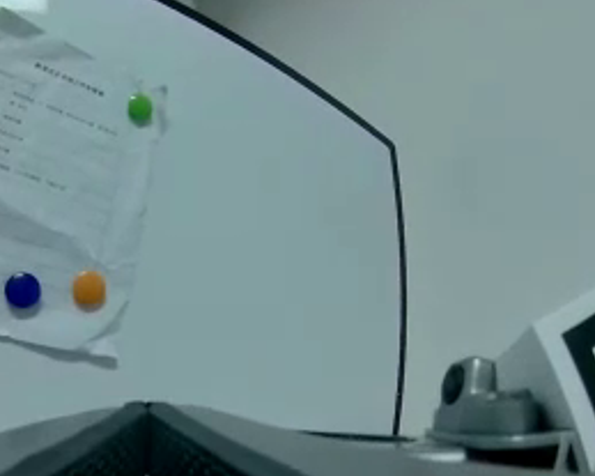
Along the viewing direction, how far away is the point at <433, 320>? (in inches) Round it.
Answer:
32in
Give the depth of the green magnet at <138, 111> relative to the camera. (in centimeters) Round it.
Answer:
32cm
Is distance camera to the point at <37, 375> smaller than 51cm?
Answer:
Yes
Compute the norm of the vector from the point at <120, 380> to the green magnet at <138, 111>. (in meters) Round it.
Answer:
0.27m
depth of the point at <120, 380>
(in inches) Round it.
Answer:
10in
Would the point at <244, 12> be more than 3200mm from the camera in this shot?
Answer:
No
